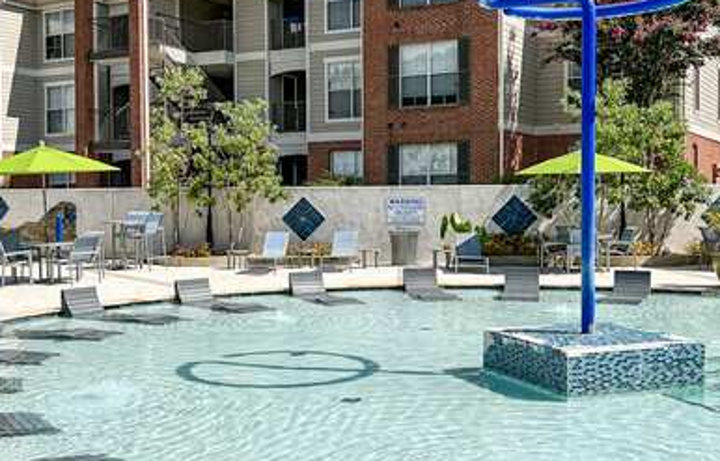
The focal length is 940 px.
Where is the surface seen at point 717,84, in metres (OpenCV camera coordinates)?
(12.03, -4.90, 31.81)

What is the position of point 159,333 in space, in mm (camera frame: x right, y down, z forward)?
(-2773, 1419, 12966)

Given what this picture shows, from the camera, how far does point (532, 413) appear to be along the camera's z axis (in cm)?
829

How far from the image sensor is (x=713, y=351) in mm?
11289

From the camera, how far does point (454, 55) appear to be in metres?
27.0

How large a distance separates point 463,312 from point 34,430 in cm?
856

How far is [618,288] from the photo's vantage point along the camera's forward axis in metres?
15.8

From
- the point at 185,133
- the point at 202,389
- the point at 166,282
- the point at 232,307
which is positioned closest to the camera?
the point at 202,389

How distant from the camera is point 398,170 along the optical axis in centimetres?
2781

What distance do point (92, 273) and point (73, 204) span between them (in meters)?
5.24

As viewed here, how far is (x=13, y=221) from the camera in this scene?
26915 mm

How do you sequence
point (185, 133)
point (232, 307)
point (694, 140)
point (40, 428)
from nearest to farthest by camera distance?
point (40, 428) < point (232, 307) < point (185, 133) < point (694, 140)

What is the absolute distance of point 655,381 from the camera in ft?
30.5

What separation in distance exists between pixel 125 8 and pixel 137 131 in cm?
653

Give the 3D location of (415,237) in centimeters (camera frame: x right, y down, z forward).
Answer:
(130, 18, 2216)

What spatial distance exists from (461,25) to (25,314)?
1651cm

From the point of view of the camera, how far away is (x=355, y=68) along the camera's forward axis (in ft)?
97.7

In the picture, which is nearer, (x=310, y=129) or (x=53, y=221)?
(x=53, y=221)

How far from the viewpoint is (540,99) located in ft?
93.0

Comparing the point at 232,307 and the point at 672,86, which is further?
the point at 672,86

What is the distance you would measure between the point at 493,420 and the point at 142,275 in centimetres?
1371

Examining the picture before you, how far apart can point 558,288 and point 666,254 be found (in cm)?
602

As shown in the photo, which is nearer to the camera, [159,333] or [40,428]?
[40,428]
